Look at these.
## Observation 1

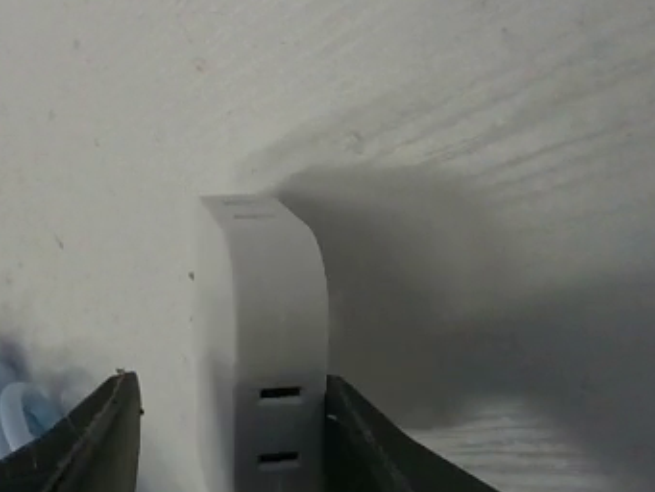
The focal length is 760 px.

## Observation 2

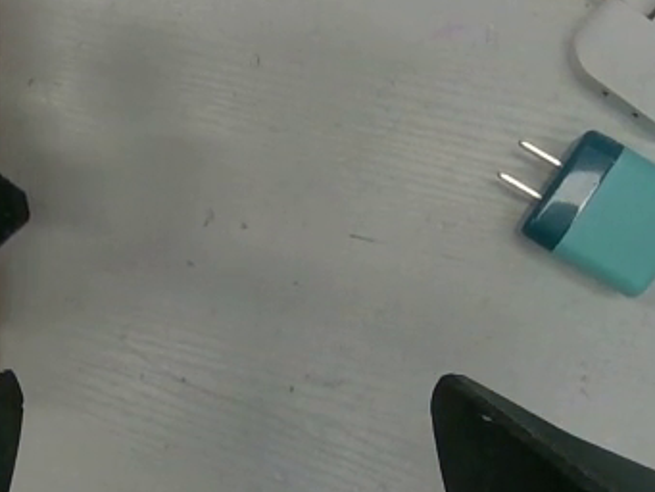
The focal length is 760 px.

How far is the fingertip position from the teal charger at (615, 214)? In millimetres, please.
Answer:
165
